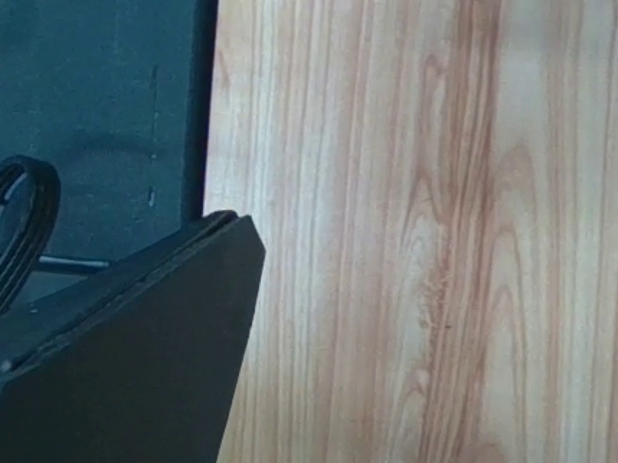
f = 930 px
Operator: Between the point at (517, 213) and the point at (134, 361), which is at greater depth?
Robot: the point at (517, 213)
Operator: How much distance separates the camera from the point at (353, 391)?
Robot: Maybe 241 mm.
Operator: Could you work out the distance between the point at (569, 269) and the point at (124, 104)?
Robot: ~116 mm
Operator: 110 mm: is the point at (124, 104) farther than that from the camera? Return a boolean.
Robot: true
Operator: For this image, determine the depth of the point at (569, 269).
Robot: It's roughly 225 mm from the lens.
Operator: Quick one: depth of the point at (146, 140)?
Robot: About 241 mm from the camera.
